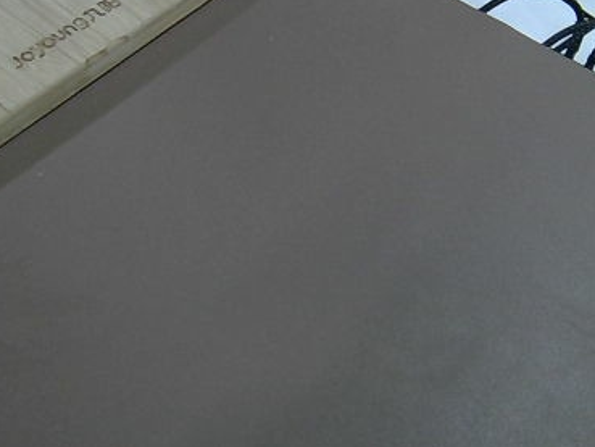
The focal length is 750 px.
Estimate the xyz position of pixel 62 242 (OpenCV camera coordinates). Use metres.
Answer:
(-0.107, 0.009, 0.336)

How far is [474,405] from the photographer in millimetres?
315

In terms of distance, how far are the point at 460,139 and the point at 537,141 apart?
0.04m

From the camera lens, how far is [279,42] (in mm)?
421

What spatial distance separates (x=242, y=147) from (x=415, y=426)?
0.16m

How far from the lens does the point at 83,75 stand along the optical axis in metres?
0.38

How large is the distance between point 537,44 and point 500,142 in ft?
0.27

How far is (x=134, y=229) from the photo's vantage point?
344mm

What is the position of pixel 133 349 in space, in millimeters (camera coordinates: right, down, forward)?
(-69, 53, 312)

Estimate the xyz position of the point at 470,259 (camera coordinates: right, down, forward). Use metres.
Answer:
(0.081, 0.017, 0.355)

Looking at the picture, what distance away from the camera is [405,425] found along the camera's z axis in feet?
1.01

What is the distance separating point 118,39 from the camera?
38.7cm

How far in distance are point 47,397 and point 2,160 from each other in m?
0.12

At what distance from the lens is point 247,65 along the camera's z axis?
1.343ft

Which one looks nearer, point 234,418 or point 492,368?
point 234,418

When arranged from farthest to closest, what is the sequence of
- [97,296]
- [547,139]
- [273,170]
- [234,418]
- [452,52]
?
[452,52] > [547,139] > [273,170] > [97,296] > [234,418]

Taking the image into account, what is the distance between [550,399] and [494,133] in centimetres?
14.6

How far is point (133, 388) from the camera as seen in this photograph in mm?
302

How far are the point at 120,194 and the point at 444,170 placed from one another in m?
0.16

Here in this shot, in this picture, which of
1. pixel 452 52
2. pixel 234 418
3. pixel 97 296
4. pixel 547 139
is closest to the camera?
pixel 234 418

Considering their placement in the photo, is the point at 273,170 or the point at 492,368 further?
the point at 273,170

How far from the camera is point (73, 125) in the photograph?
37.4 cm

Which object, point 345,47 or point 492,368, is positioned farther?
point 345,47
